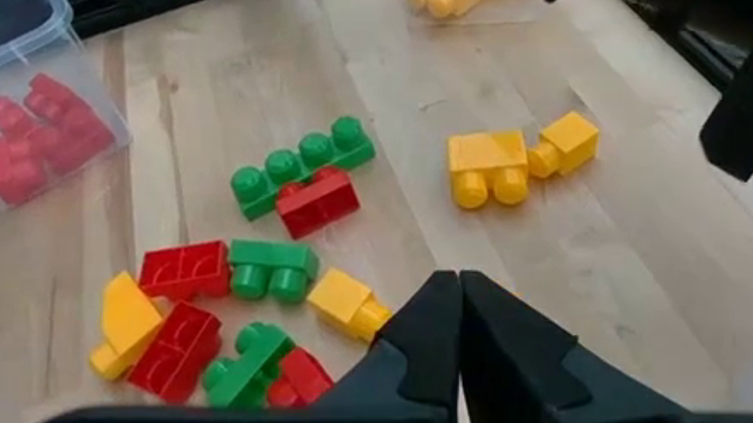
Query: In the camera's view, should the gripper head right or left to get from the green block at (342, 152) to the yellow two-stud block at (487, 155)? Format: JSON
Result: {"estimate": "right"}
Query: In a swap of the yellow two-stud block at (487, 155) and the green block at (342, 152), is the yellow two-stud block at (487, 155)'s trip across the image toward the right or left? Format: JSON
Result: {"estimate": "left"}
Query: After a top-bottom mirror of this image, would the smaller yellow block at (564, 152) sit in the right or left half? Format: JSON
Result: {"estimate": "right"}
